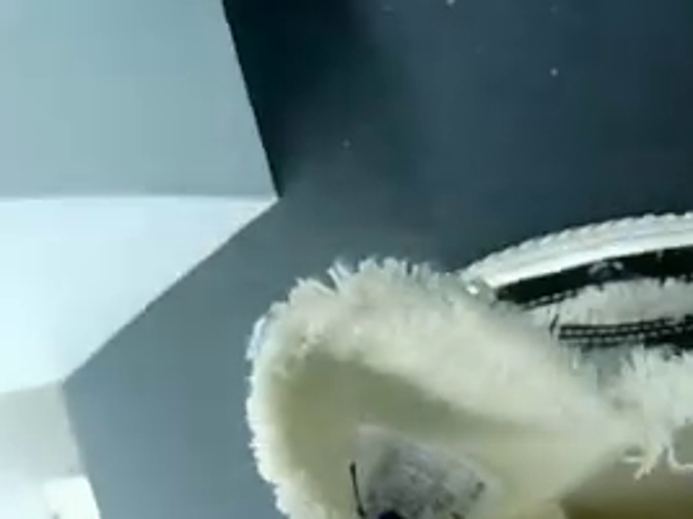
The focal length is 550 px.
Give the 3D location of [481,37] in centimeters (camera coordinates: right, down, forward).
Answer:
(4.7, -8.1, 18.4)

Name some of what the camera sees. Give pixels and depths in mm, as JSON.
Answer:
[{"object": "tongue", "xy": [403, 429], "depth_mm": 92}]

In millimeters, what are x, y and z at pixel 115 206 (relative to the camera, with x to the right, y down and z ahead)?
(-89, -22, 199)

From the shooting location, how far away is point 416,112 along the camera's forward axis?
20.4 cm

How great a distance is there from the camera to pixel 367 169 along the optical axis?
220 millimetres

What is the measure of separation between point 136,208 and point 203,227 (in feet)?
0.159

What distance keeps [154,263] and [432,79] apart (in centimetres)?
16.8

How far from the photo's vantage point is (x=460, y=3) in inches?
7.42

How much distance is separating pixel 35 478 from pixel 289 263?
3.982 ft

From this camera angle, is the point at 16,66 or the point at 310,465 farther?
the point at 16,66

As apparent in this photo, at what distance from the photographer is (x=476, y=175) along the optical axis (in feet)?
0.616

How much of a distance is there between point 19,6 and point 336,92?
0.146 metres

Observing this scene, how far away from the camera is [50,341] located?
332 millimetres

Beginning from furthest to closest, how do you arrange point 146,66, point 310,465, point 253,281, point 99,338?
point 99,338 → point 253,281 → point 146,66 → point 310,465

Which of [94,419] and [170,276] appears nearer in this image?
[170,276]

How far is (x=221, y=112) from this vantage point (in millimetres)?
250

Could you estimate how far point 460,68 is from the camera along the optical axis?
0.190m

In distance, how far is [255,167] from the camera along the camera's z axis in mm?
251
